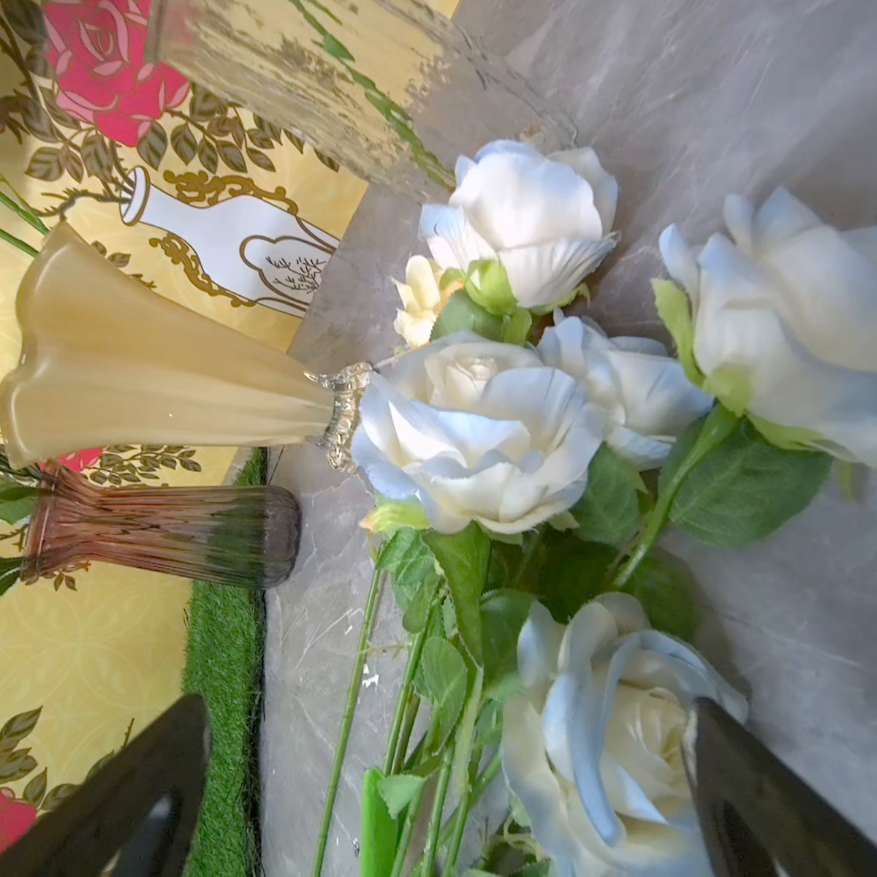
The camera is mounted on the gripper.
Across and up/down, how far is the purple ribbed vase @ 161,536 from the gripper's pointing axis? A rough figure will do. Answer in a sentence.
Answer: The in-plane displacement from the gripper axis to the purple ribbed vase @ 161,536 amounts to 25 cm to the left and 18 cm down.
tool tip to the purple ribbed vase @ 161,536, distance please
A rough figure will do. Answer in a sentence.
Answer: The Euclidean distance from the gripper fingertips to the purple ribbed vase @ 161,536 is 43 cm.
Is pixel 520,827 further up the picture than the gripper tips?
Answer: No.
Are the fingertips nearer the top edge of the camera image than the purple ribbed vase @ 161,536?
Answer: No.
